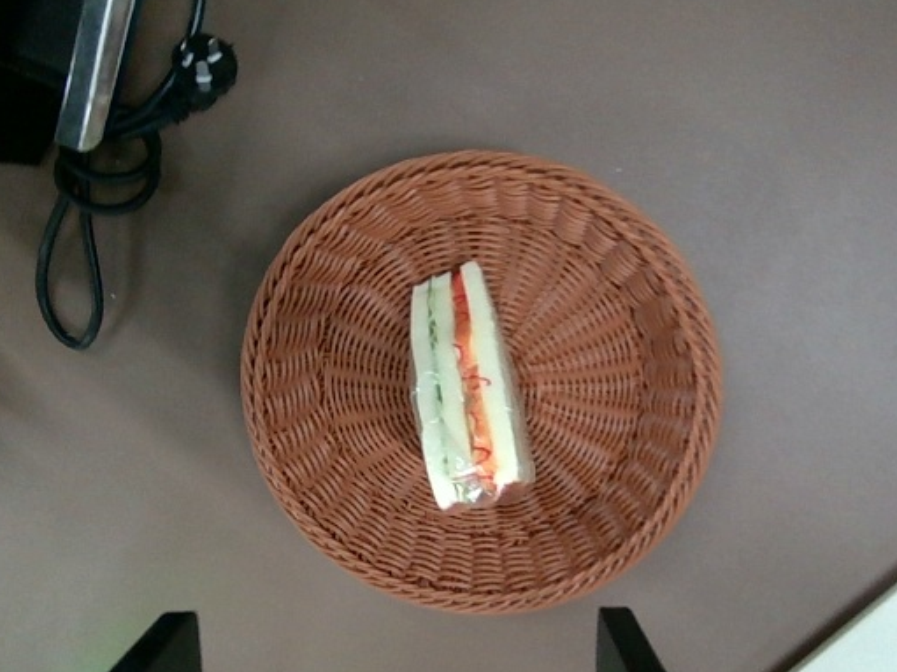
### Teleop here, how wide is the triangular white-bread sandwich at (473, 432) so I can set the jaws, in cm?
Looks like 5.6 centimetres.

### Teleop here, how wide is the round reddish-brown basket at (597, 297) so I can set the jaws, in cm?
Looks like 28.9 centimetres.

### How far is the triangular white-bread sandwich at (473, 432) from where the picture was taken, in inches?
It's roughly 14.3 inches from the lens.

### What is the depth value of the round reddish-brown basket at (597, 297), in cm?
43.4 centimetres or so.

